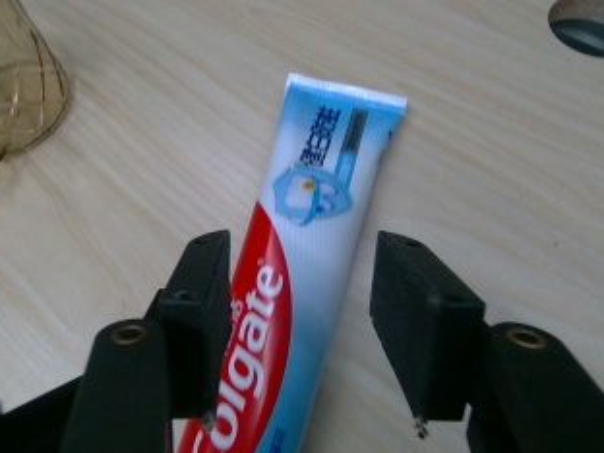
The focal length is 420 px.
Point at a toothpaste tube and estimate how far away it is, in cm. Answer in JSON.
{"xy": [339, 120], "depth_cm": 19.2}
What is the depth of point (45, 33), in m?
0.26
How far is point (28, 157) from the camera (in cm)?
22.2
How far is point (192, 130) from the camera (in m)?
0.22
